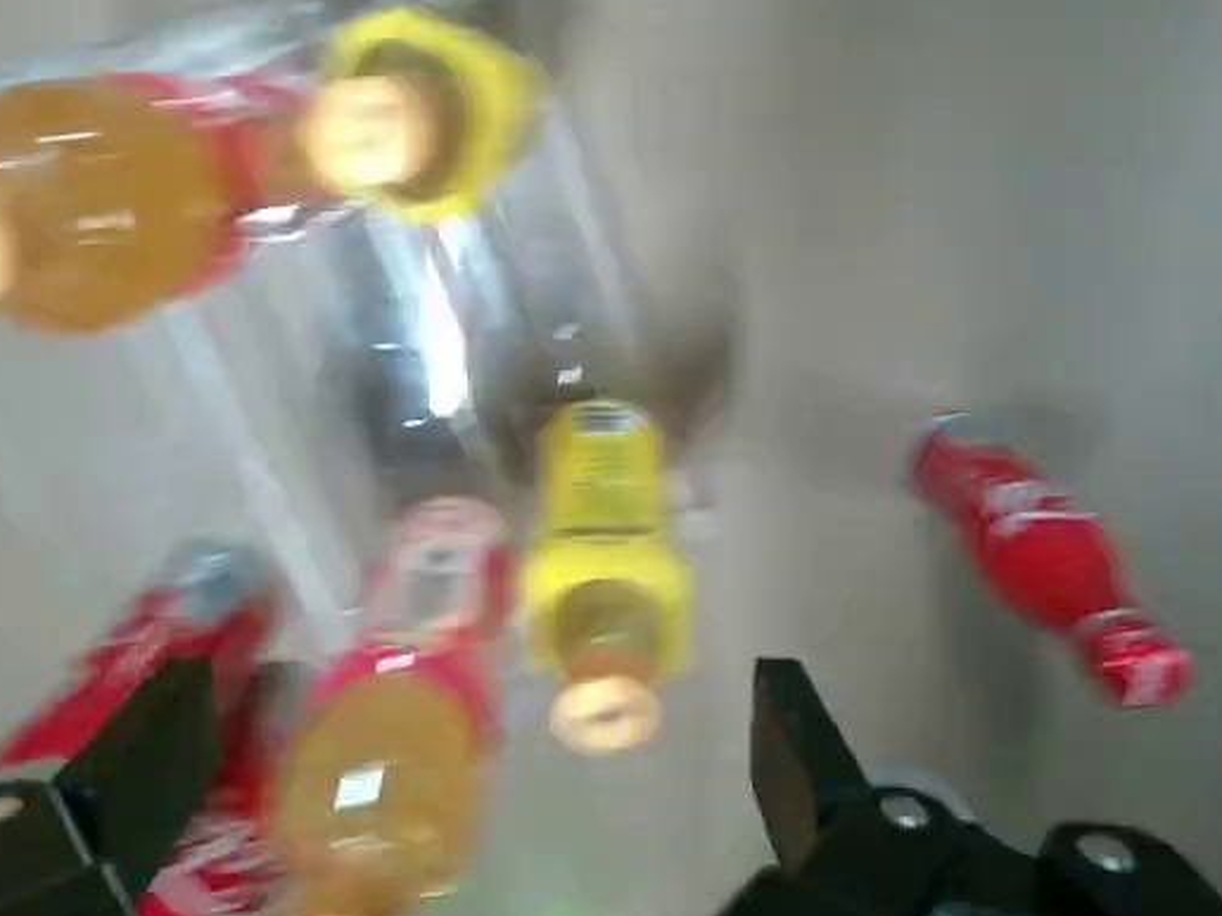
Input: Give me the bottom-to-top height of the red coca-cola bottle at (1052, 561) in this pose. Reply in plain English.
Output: As it sits, the red coca-cola bottle at (1052, 561) is 0.184 m tall.
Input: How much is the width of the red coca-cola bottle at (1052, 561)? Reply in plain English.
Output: Measured across, the red coca-cola bottle at (1052, 561) comes to 0.051 m.
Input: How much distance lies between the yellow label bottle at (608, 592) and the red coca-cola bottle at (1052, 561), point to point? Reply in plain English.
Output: The red coca-cola bottle at (1052, 561) lies at a distance from the yellow label bottle at (608, 592) of about 0.185 m.
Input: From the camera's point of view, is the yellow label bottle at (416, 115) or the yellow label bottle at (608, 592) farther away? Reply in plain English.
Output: Out of the yellow label bottle at (608, 592) and the yellow label bottle at (416, 115), the one further from the camera is the yellow label bottle at (608, 592).
